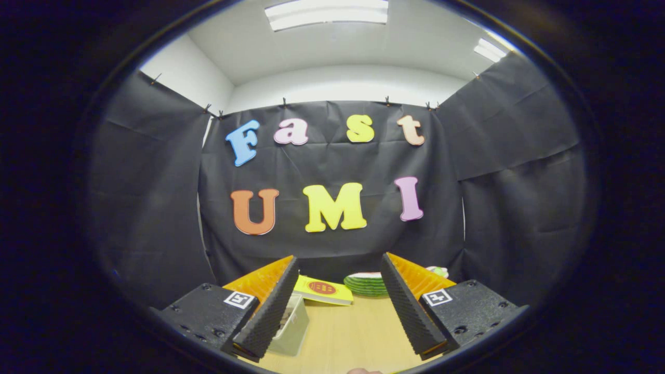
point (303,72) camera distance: 139.4 cm
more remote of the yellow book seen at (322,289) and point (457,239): point (457,239)
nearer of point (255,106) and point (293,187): point (293,187)
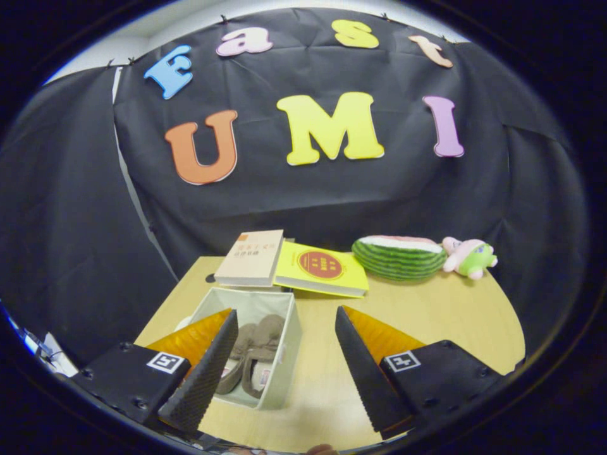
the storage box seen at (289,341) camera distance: 30.5 cm
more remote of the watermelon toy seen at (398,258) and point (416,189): point (416,189)
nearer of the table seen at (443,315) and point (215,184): the table seen at (443,315)
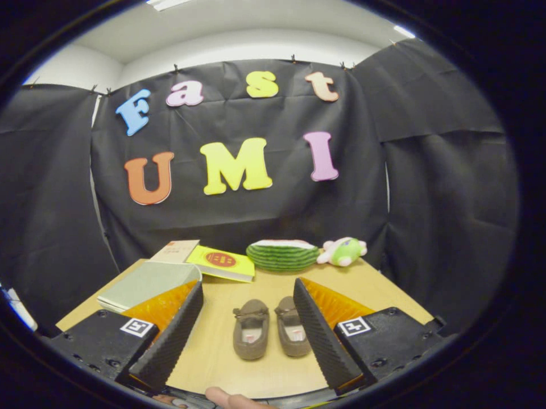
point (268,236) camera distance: 96.2 cm
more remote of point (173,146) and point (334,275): point (173,146)
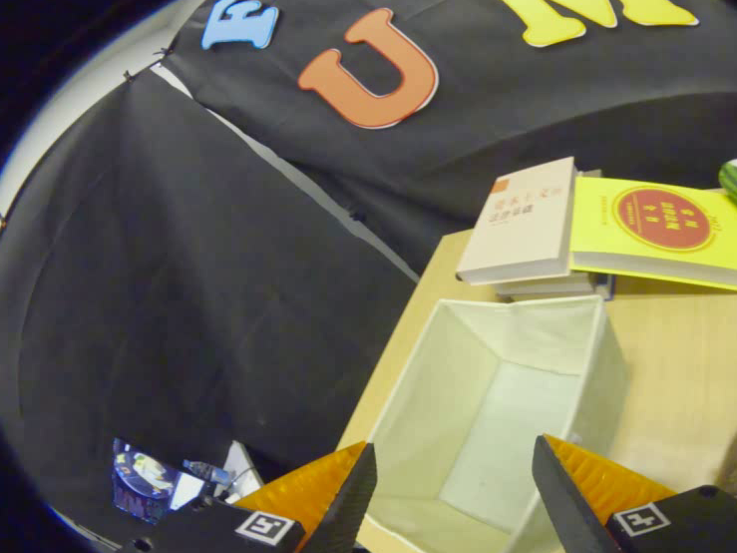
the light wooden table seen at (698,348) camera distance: 20.3 cm
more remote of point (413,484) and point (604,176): point (604,176)
